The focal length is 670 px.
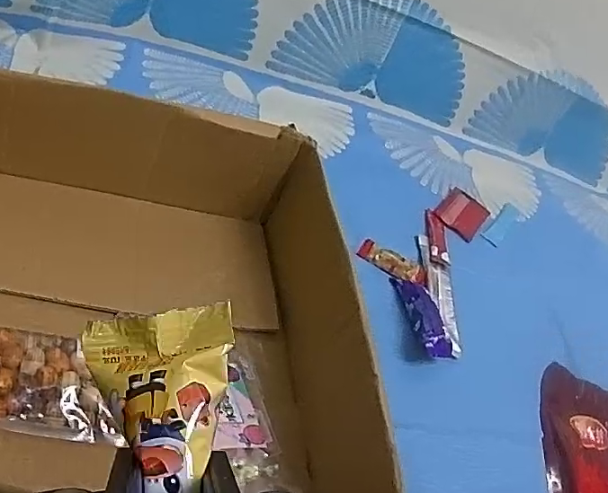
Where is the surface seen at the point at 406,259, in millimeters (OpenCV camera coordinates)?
(107, 13, 694)

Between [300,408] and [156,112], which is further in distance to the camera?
[156,112]

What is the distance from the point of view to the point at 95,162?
0.540 metres

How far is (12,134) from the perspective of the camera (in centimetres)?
50.2

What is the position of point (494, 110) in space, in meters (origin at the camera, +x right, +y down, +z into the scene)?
(0.276, -0.195, 0.918)

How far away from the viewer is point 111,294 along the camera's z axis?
1.591 ft

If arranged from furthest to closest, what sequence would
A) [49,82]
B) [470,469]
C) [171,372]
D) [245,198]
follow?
[245,198] > [470,469] > [49,82] > [171,372]

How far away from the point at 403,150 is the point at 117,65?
0.371 meters

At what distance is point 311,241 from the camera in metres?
0.520

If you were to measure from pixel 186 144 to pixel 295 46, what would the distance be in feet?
1.096

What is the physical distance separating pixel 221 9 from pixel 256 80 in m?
0.102

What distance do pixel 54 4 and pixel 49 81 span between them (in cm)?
29.9

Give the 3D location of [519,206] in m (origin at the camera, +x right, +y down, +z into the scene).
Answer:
(0.295, -0.058, 0.878)

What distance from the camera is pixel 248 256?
1.887 ft

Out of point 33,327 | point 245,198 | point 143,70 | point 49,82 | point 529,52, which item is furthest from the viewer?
point 529,52

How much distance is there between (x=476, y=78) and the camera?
88.8cm

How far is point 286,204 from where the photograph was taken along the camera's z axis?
576mm

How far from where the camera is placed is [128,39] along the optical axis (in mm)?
773

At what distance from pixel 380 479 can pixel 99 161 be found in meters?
0.346

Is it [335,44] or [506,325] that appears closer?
[506,325]

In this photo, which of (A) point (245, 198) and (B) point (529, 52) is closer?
(A) point (245, 198)

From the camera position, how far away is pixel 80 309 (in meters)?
0.464

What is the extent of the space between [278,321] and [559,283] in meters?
0.429
